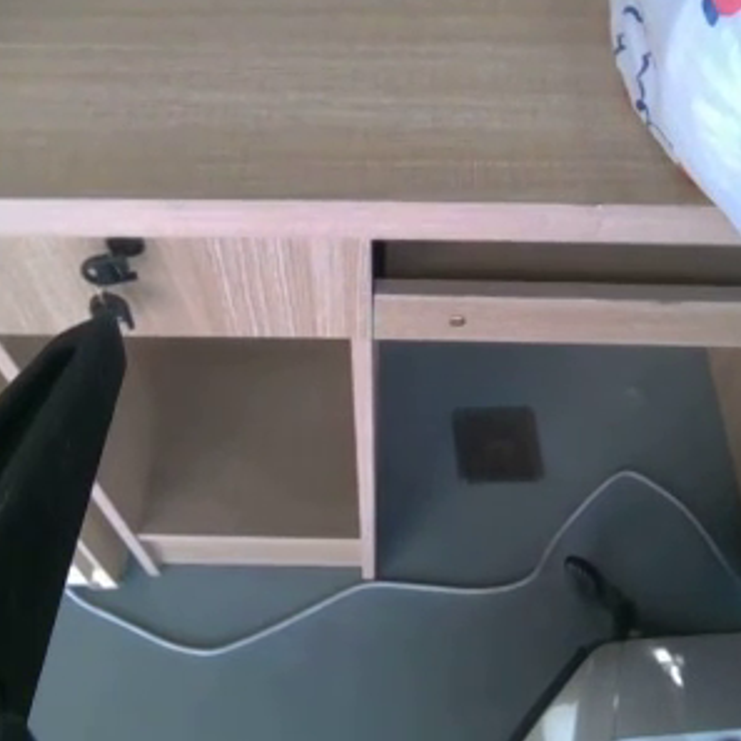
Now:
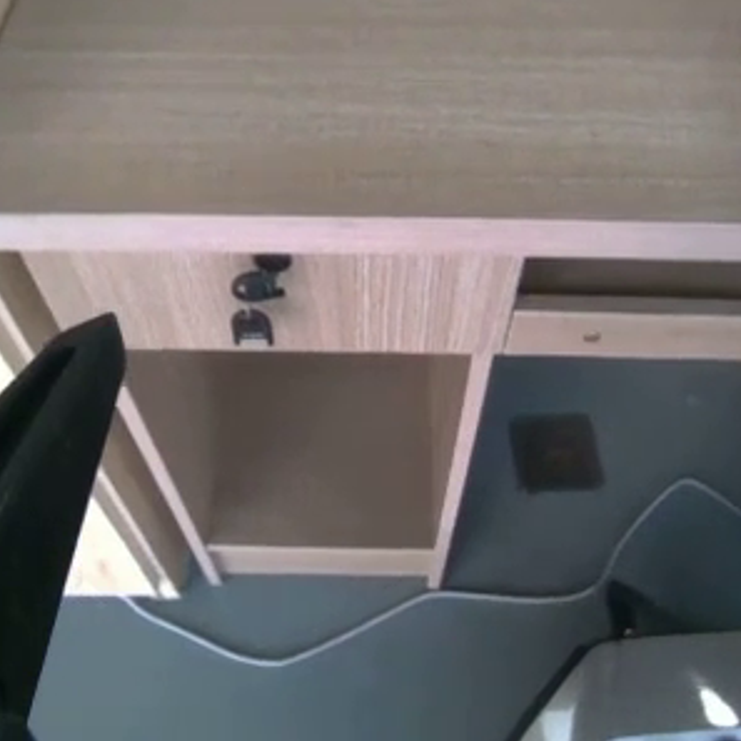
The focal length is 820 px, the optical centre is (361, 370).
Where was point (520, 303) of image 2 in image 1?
[378, 286]
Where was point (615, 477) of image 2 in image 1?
[555, 469]
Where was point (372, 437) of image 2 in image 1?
[307, 428]
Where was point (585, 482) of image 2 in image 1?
[526, 474]
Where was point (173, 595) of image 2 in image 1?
[109, 584]
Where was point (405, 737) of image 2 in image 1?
[334, 724]
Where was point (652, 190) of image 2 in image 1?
[486, 173]
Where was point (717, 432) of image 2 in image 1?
[658, 424]
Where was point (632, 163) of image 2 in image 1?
[470, 146]
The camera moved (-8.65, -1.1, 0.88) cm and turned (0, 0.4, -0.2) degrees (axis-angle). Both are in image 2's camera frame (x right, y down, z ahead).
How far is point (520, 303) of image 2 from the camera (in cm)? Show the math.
Same point in image 1: (378, 286)
Lens distortion: small
With the camera's turn undone = (378, 286) rotated by (0, -0.4, 0.2) degrees = (373, 286)
Disparity in x = 373 − 520 = -147 px
Pixels from centre = 373 − 361 = 12 px
Depth = (focal length × move right − pixels from centre × move ahead) ÷ disparity = (820 × (-8.65) − 12 × 0.88) ÷ (-147) = (-7093 − 10.56) ÷ (-147) = -7103.56 ÷ (-147) = 48.3 cm
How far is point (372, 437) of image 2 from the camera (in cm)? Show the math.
Same point in image 1: (307, 428)
Lens distortion: small
With the camera's turn undone = (307, 428) rotated by (0, -0.4, 0.2) degrees = (301, 428)
Disparity in x = 301 − 372 = -71 px
Pixels from centre = 301 − 361 = -60 px
Depth = (focal length × move right − pixels from centre × move ahead) ÷ disparity = (820 × (-8.65) − (-60) × 0.88) ÷ (-71) = (-7093 − (-52.8)) ÷ (-71) = -7040.2 ÷ (-71) = 99.2 cm
